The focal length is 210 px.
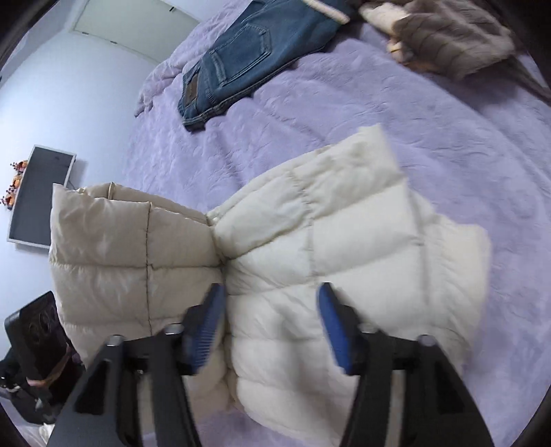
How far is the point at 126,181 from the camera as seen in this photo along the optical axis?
0.699 m

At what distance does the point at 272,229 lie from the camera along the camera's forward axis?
0.177m

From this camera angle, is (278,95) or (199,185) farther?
(199,185)

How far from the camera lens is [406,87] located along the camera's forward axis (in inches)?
5.88

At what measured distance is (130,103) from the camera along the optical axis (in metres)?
1.216

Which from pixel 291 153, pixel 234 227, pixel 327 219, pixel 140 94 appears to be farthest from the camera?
pixel 140 94

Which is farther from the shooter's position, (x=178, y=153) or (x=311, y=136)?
(x=178, y=153)

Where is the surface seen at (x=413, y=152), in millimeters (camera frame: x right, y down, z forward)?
(115, -66, 133)

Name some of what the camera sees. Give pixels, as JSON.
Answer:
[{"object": "brown clothes", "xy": [451, 45]}]

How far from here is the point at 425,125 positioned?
0.143 metres

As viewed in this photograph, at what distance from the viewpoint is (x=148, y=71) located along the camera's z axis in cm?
138.0

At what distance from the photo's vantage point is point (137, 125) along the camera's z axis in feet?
2.633

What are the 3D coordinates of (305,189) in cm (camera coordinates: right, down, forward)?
(2.7, -3.5, 16.0)

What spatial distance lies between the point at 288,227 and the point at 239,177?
144 mm

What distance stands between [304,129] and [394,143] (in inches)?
4.66

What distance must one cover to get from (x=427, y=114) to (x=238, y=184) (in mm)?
247

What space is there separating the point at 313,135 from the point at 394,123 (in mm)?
95

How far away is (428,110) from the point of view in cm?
13.9
